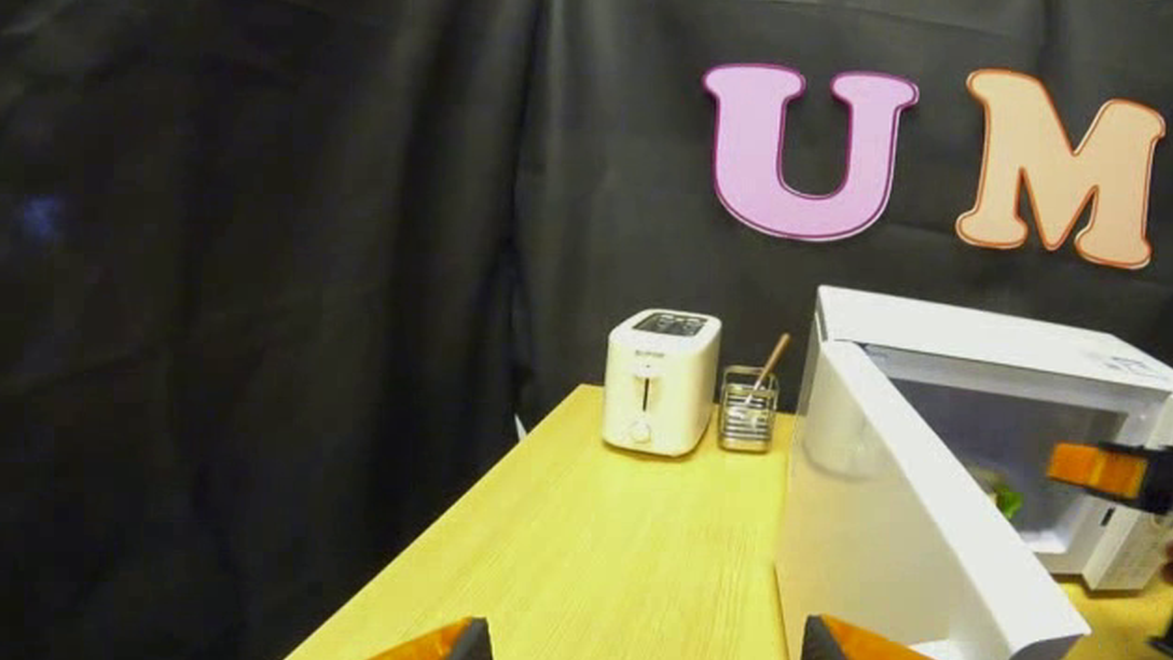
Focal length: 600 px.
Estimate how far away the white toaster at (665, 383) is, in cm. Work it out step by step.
Physical size ≈ 12.9 cm
Opposite edges: (605, 374), (712, 391)
Apparent size = √((712 − 605)² + (391 − 374)²) = 108 px
Depth = focal length × physical size ÷ apparent size = 600 × 12.9 ÷ 108 = 71.7 cm
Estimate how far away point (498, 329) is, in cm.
92.9
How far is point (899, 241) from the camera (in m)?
0.805
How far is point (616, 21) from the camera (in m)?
0.780
